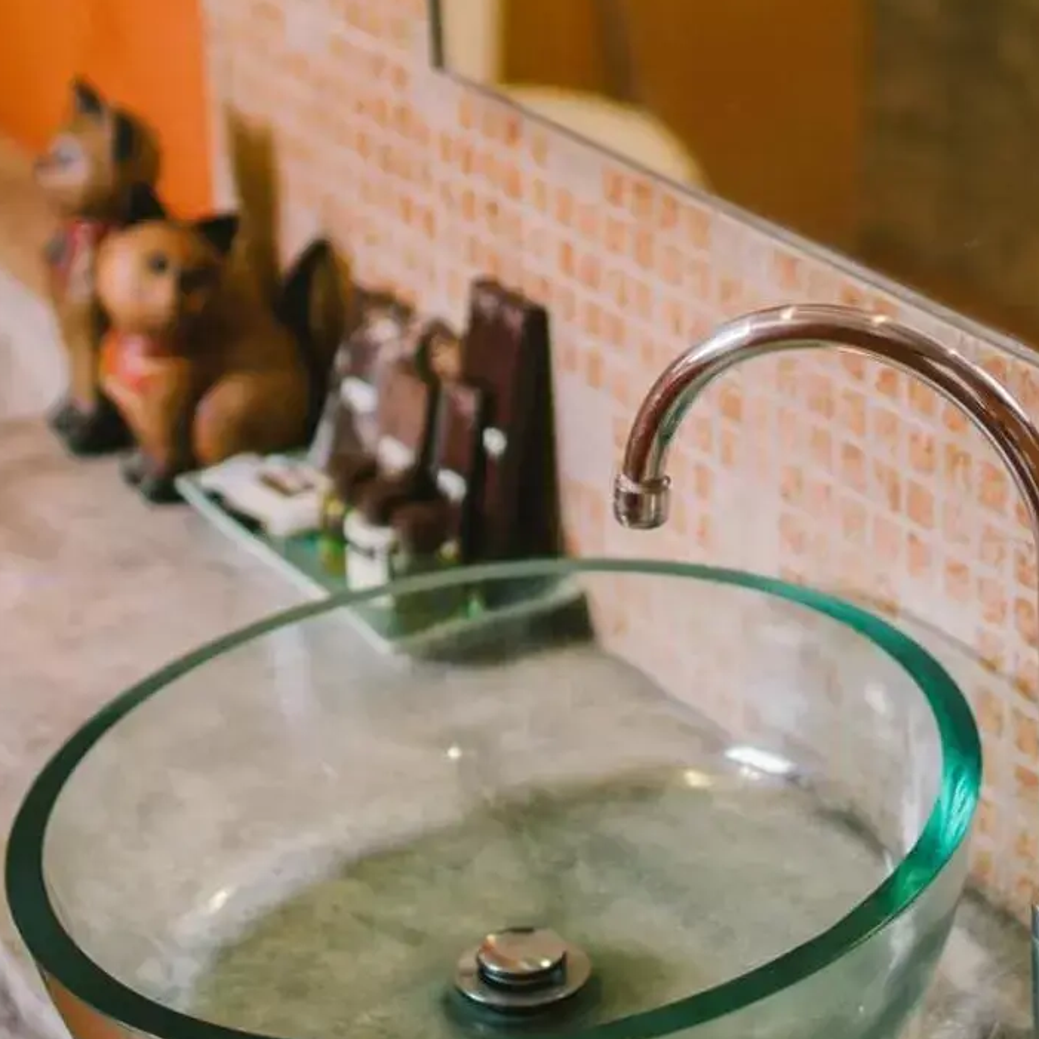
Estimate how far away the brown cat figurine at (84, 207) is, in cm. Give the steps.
Opposite edges: (87, 81), (105, 454)
Real size ≈ 24.0 cm
Size in pixels = √((105 - 87)² + (454 - 81)²) = 373 px
Focal length ≈ 2720 px
Depth = focal length × real size / size in pixels = 2720 × 24.0 / 373 = 175.0 cm
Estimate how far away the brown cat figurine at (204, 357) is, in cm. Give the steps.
Opposite edges: (161, 218), (230, 459)
Real size ≈ 15.7 cm
Size in pixels = √((230 - 161)² + (459 - 218)²) = 251 px
Depth = focal length × real size / size in pixels = 2720 × 15.7 / 251 = 170.1 cm
